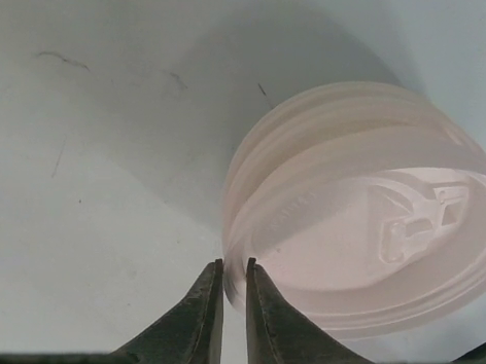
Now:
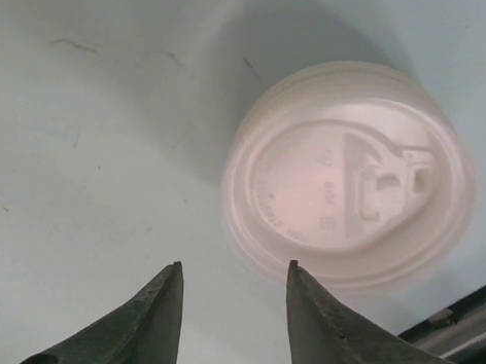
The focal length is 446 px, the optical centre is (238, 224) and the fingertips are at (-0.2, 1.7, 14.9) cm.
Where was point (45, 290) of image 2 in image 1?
[1, 343]
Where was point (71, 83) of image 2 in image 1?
[54, 103]
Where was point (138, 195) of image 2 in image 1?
[124, 234]
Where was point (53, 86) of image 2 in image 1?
[32, 105]
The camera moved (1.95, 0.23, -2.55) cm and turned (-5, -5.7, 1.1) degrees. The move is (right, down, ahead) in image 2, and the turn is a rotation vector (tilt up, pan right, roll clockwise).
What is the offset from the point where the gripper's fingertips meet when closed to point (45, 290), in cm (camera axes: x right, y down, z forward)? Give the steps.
In image 1: (1, 343)
Lens distortion: small, but there's too little parallax to triangulate reliably
Estimated depth ≈ 27.1 cm
Right of the camera = (x - centre x) × depth / focal length = (45 - 238) × 27.1 / 446 = -11.7 cm
Down from the camera = (y - centre y) × depth / focal length = (290 - 224) × 27.1 / 446 = 4.0 cm
Offset = (right, down, depth) - fingertips = (-11.7, 4.0, 27.1) - (-0.2, 1.7, 14.9) = (-11.5, 2.3, 12.2) cm
Would the fingertips close on that exact spot? no
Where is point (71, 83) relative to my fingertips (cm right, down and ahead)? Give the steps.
In image 1: (54, 103)
Lens distortion: small
Without the rotation = (54, 103) rotated by (5, 5.7, -1.1) degrees = (97, 68)
Shift in x = 97 - 71 = 26 px
Pixels from centre = 97 - 238 = -141 px
Depth = (focal length × move right - pixels from centre × move ahead) / shift = (446 × 1.95 - (-141) × (-2.55)) / 26 = (869.7 - 359.55) / 26 = 510.15 / 26 = 19.6 cm
Right of the camera = (x - centre x) × depth / focal length = (71 - 238) × 19.6 / 446 = -7.3 cm
Down from the camera = (y - centre y) × depth / focal length = (83 - 224) × 19.6 / 446 = -6.2 cm
Offset = (right, down, depth) - fingertips = (-7.3, -6.2, 19.6) - (-0.2, 1.7, 14.9) = (-7.1, -7.9, 4.7) cm
Would the fingertips close on that exact spot? no
